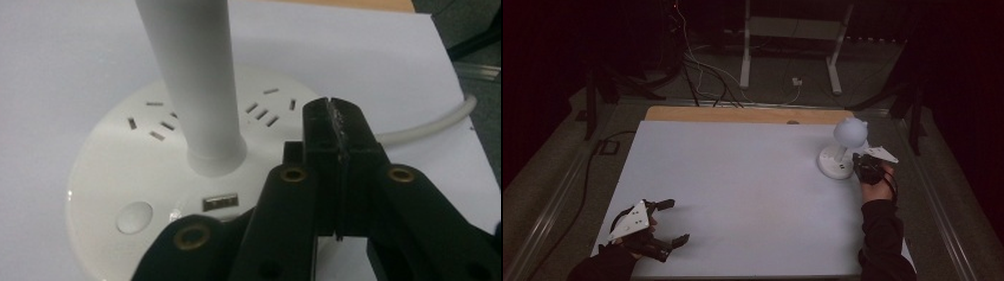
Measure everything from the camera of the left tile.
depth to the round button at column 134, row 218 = 11.3 cm
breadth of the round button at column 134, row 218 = 1.2 cm
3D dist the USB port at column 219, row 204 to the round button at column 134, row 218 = 3.0 cm
